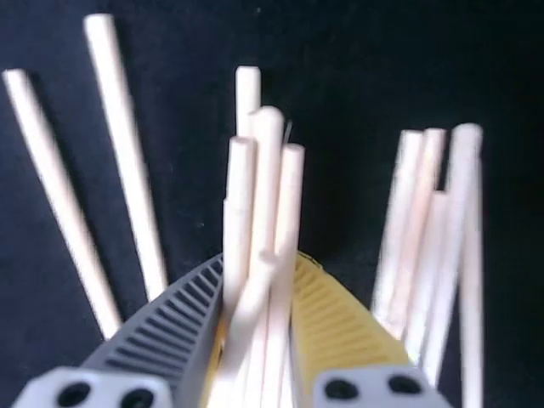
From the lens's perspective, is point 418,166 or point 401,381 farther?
point 418,166

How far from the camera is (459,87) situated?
11.3cm

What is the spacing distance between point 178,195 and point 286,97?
0.157ft

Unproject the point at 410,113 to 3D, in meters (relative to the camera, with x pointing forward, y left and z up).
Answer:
(0.116, -0.044, 0.026)

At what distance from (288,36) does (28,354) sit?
0.16 m

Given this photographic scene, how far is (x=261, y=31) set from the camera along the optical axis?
108 millimetres

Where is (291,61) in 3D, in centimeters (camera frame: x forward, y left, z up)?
(11.1, -0.8, 4.0)

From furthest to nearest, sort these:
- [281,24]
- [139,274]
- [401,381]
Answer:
[139,274]
[281,24]
[401,381]

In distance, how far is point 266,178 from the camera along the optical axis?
0.10 m

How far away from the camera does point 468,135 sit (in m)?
0.12

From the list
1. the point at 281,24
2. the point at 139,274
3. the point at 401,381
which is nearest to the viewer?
the point at 401,381

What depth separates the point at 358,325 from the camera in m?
0.10

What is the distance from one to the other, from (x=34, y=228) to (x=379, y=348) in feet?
0.39

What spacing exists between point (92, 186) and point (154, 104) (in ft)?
0.12

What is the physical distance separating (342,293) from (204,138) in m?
0.06

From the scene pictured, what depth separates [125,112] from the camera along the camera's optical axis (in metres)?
0.12

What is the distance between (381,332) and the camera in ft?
0.31

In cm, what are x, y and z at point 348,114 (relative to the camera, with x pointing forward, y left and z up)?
(11.7, -2.6, 2.6)

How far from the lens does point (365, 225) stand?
13.2 centimetres

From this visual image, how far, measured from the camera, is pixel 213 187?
12.8cm

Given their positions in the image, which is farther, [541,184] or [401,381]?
[541,184]

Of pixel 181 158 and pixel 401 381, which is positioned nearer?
pixel 401 381
